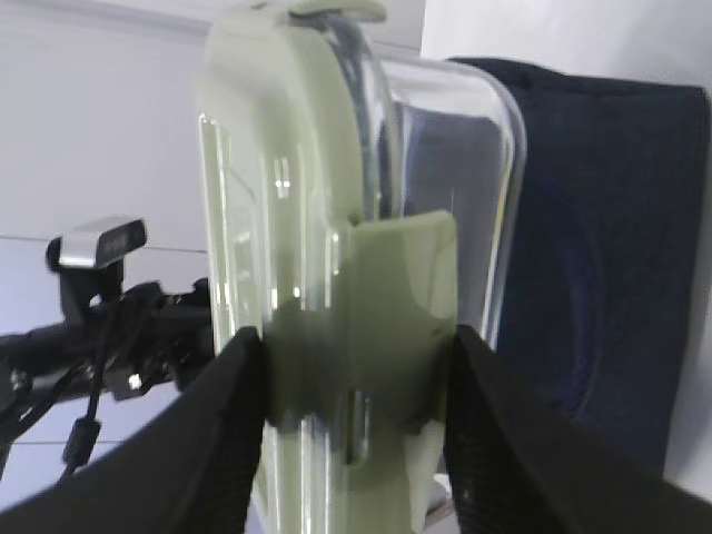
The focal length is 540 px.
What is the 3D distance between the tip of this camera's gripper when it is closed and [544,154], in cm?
18.2

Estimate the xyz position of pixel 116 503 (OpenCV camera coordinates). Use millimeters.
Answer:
(-27, 29, 62)

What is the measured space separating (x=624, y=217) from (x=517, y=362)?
0.095 metres

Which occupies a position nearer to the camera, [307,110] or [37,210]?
[307,110]

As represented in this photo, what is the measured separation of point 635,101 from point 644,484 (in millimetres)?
282

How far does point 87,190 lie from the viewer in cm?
98.5

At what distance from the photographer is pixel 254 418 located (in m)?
0.098

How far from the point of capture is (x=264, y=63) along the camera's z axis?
10.0cm

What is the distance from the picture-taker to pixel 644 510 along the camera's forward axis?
0.192 feet

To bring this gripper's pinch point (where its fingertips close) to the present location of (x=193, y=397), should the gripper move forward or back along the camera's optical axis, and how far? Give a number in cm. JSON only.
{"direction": "back", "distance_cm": 3.2}

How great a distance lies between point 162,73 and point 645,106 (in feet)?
2.721

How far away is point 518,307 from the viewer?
0.244 metres

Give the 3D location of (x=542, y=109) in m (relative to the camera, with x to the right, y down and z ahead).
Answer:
(0.093, -0.070, 0.278)

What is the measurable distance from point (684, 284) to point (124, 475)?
30.0 centimetres

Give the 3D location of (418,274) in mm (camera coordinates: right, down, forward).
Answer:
(10, 4, 90)

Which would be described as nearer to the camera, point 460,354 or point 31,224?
point 460,354

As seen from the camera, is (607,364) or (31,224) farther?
(31,224)

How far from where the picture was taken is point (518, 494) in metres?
0.066

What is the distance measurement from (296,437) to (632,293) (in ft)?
0.740

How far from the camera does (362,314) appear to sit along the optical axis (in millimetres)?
88

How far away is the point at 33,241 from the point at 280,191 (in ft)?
3.556

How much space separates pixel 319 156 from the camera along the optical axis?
0.279 feet

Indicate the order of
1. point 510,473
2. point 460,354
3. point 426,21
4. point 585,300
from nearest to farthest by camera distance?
point 510,473 < point 460,354 < point 585,300 < point 426,21

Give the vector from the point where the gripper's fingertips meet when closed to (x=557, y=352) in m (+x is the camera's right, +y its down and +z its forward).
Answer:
(0.088, 0.020, 0.118)

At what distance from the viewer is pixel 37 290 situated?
1.040 m

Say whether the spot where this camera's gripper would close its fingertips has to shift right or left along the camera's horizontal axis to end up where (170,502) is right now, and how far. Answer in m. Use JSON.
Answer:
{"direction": "left", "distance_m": 0.020}

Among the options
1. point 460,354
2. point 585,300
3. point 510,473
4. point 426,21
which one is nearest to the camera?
point 510,473
